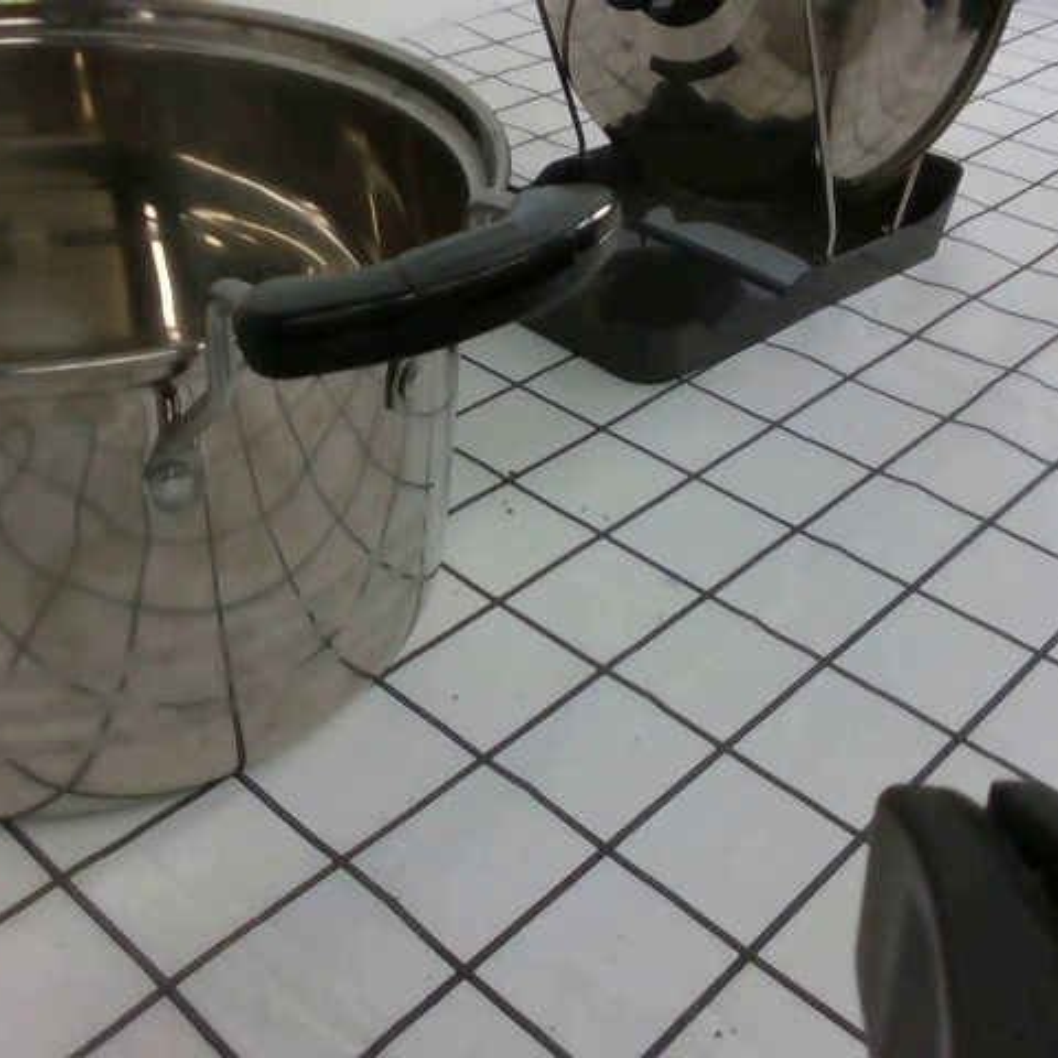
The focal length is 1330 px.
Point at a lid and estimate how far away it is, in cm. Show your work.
Pixel: (768, 78)
Opposite edges: (583, 100), (966, 100)
Size in the image = 966 − 583 = 383 px
True size ≈ 15.0 cm
Distance = focal length × true size / size in the image = 1330 × 15.0 / 383 = 52.1 cm
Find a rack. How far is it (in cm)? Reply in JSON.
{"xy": [746, 265], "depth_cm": 54.5}
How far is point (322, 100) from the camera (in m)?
0.390
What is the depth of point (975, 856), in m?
0.096
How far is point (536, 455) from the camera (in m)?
0.484
